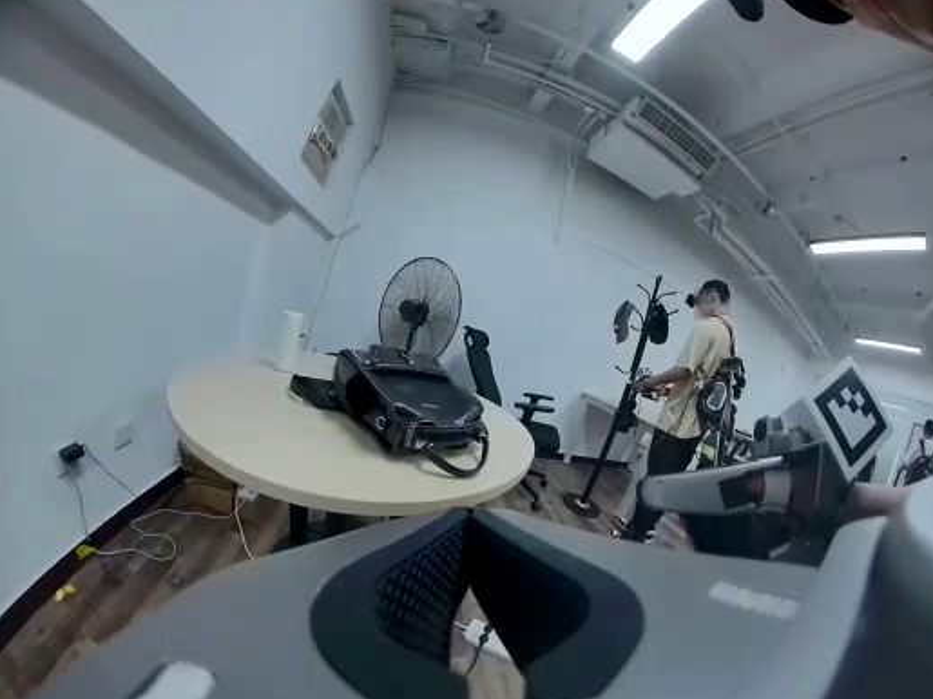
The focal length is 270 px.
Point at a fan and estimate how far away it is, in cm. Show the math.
Position in the image: (419, 310)
Opposite edges: (384, 295), (458, 314)
Apparent span = sqrt((458 - 384)^2 + (314 - 295)^2) = 76 px
Physical span ≈ 50.4 cm
Distance = focal length * physical span / apparent span = 270 * 50.4 / 76 = 179.1 cm
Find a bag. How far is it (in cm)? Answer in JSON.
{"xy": [428, 413], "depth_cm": 47.4}
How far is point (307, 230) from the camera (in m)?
1.479
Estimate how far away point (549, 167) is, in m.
2.000
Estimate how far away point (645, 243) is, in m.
2.256
